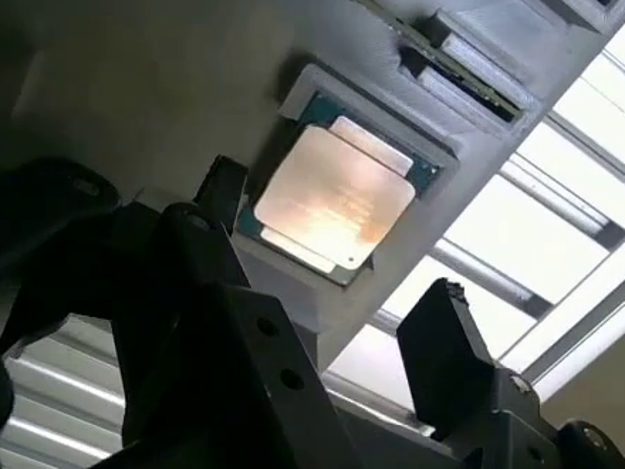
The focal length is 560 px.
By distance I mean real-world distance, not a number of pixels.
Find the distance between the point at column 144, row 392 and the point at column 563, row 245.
17.5 centimetres
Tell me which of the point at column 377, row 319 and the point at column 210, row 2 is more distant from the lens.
The point at column 377, row 319
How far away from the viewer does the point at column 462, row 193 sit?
19.3 centimetres
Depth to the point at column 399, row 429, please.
8.9 centimetres
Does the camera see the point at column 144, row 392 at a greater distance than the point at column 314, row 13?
No
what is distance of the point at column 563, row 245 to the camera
21.4 centimetres
